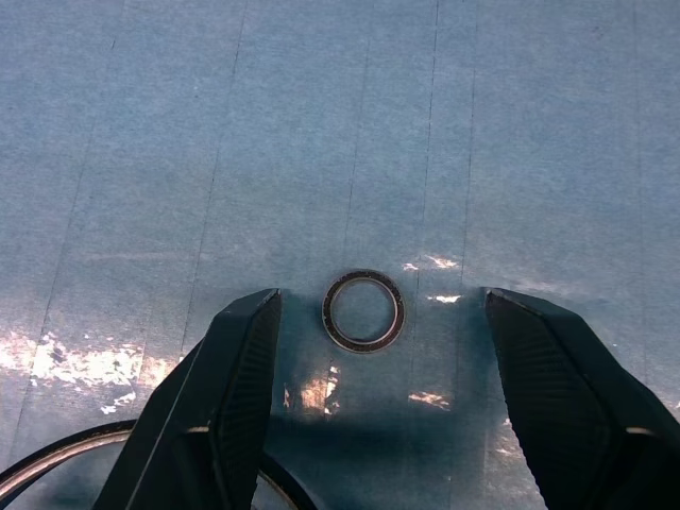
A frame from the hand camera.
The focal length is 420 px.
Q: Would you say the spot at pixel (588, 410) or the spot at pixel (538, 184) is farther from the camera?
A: The spot at pixel (538, 184).
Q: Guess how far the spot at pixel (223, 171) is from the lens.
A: 12.0 cm.
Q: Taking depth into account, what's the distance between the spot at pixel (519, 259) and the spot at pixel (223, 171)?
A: 8.6 cm.
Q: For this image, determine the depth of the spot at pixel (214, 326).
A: 8.1 cm.
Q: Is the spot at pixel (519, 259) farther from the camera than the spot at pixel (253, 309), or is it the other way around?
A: The spot at pixel (519, 259).
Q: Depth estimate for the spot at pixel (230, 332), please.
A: 7.6 cm.
